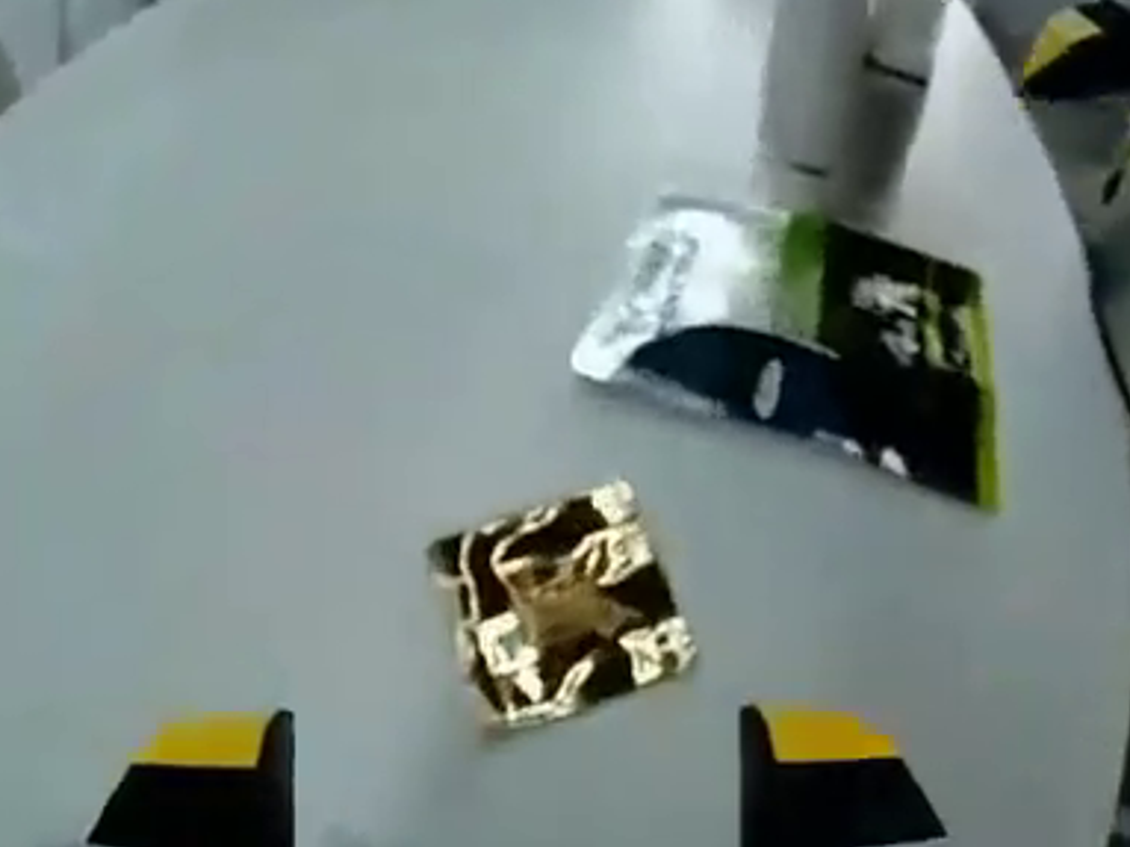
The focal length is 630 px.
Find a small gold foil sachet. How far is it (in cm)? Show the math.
Position in the image: (567, 627)
Opposite edges: (457, 644), (663, 572)
Apparent size = sqrt((663 - 457)^2 + (644 - 572)^2) = 218 px
Real size: about 6.1 cm
Distance = focal length * real size / apparent size = 630 * 6.1 / 218 = 17.6 cm
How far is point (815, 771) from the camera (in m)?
0.080
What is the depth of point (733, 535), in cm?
17.3
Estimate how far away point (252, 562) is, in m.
0.189
